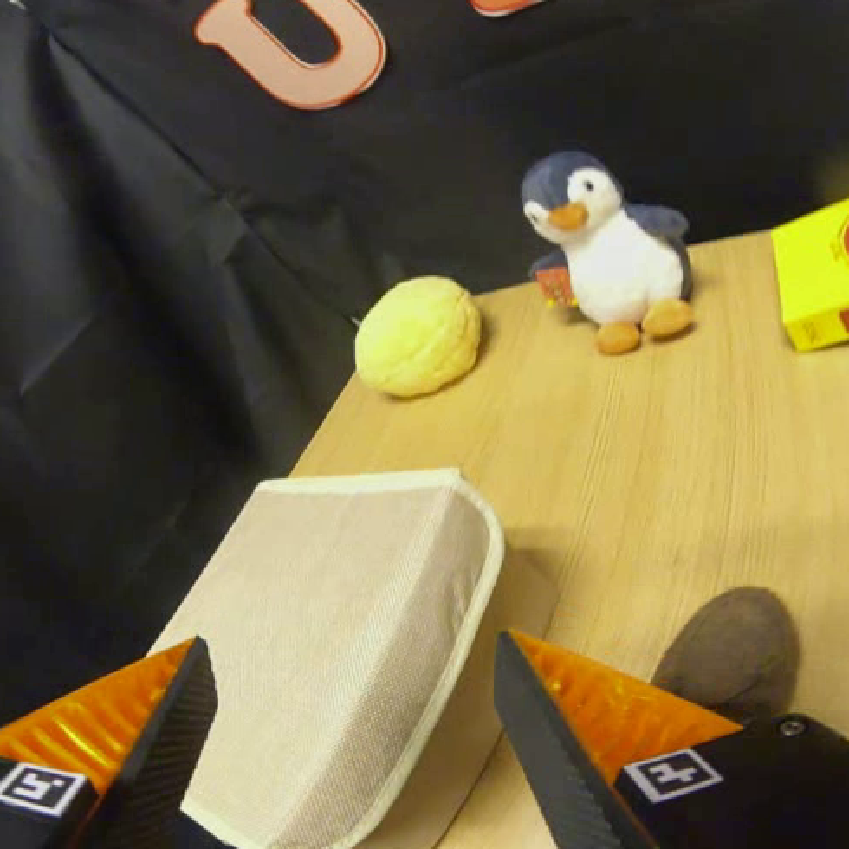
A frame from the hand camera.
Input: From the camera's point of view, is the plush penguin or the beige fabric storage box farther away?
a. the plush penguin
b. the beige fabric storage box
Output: a. the plush penguin
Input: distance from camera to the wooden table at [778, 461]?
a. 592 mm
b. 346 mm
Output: b. 346 mm
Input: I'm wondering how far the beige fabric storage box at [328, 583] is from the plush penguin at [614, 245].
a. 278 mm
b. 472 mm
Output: b. 472 mm
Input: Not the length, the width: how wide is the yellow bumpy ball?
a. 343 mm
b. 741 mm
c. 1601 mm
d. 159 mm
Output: d. 159 mm
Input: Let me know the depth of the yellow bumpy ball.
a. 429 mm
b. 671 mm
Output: b. 671 mm
